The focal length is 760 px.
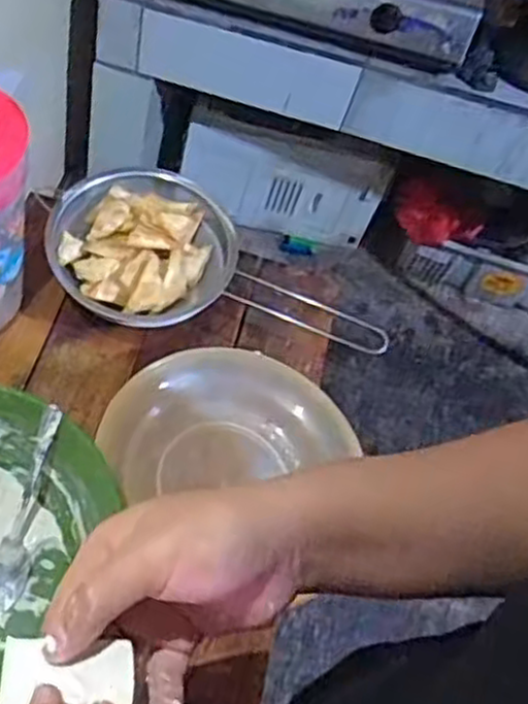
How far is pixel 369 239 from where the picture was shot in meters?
1.88

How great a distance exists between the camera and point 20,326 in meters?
0.70

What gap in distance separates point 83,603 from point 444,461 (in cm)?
19.2

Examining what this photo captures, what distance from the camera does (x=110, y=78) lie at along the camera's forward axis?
4.773ft

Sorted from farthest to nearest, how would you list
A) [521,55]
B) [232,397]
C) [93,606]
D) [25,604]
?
[521,55], [232,397], [25,604], [93,606]

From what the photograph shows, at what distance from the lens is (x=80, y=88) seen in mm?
1497

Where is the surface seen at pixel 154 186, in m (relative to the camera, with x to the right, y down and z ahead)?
(-0.108, -0.163, 0.719)

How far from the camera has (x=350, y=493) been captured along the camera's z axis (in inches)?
14.36

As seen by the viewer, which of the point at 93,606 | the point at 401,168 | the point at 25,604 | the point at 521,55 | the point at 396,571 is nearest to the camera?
the point at 93,606

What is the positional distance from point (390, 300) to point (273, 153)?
1.500 ft

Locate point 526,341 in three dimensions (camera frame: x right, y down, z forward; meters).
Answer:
(0.598, -0.037, 1.929)

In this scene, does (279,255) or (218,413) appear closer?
(218,413)

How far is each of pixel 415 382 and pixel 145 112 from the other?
2.704ft

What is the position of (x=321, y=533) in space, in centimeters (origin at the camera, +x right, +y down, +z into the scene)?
(2.2, 7.7, 34.9)

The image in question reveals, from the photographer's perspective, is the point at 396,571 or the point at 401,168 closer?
the point at 396,571

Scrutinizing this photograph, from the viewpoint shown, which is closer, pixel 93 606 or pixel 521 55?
pixel 93 606

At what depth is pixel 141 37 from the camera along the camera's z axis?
1.37m

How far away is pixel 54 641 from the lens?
0.31 metres

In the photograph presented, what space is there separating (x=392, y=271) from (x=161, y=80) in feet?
2.49

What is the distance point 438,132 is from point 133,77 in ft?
1.93

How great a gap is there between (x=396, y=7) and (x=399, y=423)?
831mm

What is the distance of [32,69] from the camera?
5.180ft

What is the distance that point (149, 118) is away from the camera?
1519mm
